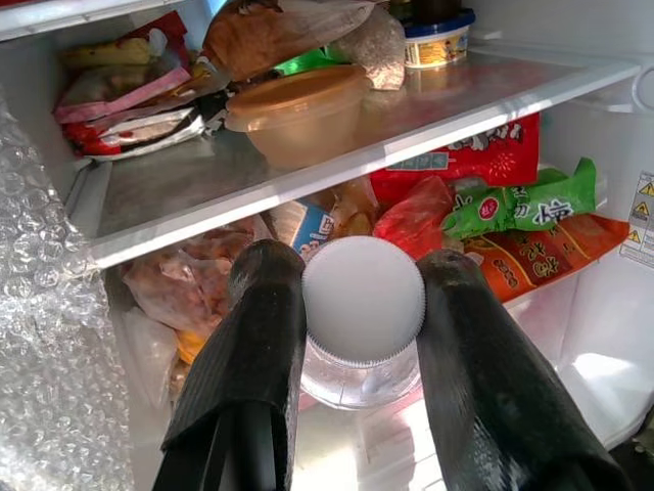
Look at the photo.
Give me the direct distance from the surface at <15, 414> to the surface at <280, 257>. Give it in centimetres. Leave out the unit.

18.0

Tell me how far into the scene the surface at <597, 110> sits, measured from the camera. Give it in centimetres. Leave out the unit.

48.3

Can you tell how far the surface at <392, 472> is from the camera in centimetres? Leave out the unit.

62.1

